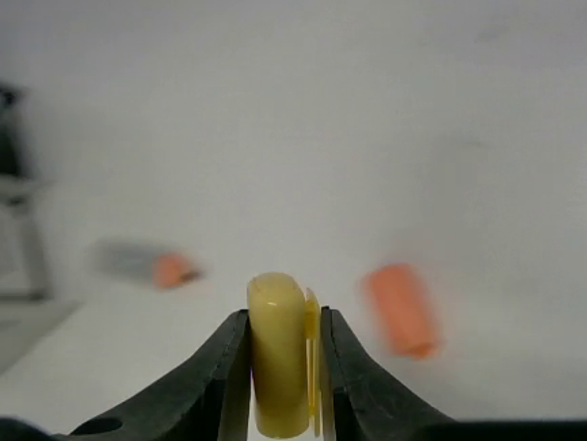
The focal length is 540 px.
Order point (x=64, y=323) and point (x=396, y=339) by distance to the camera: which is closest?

Point (x=396, y=339).

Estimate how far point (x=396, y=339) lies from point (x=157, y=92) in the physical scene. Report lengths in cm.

22.6 cm.

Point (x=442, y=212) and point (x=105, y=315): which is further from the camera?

Point (x=105, y=315).

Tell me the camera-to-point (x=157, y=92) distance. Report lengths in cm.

36.0 cm.

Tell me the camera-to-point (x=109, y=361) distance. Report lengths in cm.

35.8 cm.

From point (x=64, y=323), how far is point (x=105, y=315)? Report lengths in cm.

4.7 cm.

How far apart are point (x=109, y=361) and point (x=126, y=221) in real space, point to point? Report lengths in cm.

9.5 cm.

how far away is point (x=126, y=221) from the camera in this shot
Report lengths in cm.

36.3 cm.

